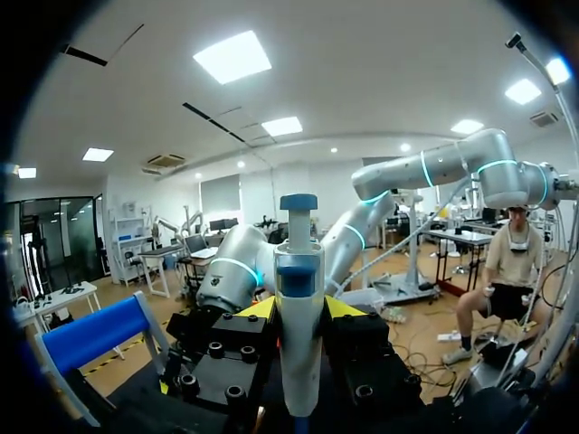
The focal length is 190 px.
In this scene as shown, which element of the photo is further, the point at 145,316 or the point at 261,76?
the point at 261,76

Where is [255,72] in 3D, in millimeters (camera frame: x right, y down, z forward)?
(-442, -1582, 1476)

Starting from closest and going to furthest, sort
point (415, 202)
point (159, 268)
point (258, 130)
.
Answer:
1. point (415, 202)
2. point (159, 268)
3. point (258, 130)

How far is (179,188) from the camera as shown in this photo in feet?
17.266

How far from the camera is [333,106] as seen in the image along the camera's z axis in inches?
92.72

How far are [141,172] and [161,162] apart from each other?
97.6cm

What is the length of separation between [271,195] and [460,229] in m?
4.639

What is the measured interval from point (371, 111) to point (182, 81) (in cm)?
264.0

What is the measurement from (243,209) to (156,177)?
284.8 cm

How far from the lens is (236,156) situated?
153.70 inches

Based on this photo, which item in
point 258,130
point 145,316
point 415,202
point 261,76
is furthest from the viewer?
point 258,130

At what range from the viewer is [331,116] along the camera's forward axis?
2667 millimetres

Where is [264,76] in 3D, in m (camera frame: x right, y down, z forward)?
(-0.360, -1.594, 1.563)

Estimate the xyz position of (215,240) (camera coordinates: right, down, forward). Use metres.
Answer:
(-2.377, 0.406, 5.168)

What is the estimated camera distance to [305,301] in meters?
0.098

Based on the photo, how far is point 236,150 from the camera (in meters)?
3.846

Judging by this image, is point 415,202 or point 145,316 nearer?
point 145,316

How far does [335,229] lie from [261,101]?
2366mm

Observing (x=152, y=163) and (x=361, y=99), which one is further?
(x=152, y=163)

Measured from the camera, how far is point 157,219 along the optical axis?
223.9 centimetres

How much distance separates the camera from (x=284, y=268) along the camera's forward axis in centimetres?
9.5

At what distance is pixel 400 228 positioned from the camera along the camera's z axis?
4.044m

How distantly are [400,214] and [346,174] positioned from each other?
72.65 inches
